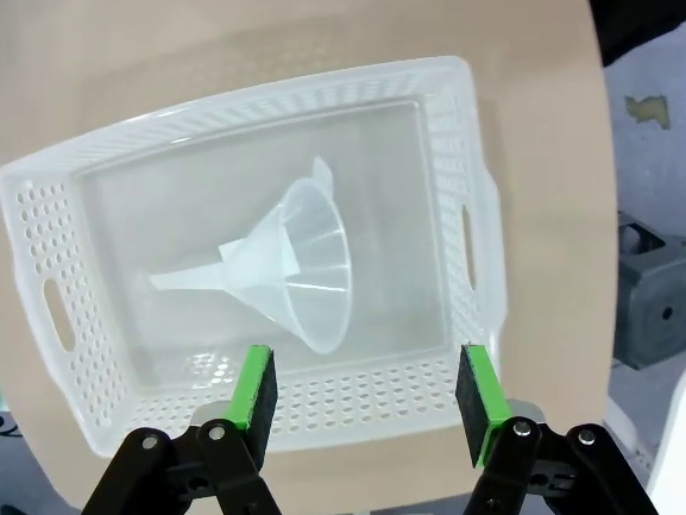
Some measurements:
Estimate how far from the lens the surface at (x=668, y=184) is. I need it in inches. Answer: 47.0 inches
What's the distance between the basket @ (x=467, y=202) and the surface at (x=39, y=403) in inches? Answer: 16.4 inches
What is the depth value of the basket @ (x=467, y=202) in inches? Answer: 9.2 inches
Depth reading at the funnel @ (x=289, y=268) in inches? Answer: 11.9 inches
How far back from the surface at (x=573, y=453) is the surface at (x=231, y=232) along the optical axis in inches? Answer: 8.0 inches
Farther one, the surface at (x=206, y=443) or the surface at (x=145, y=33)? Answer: The surface at (x=145, y=33)
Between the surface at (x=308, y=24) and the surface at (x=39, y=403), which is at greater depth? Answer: The surface at (x=39, y=403)
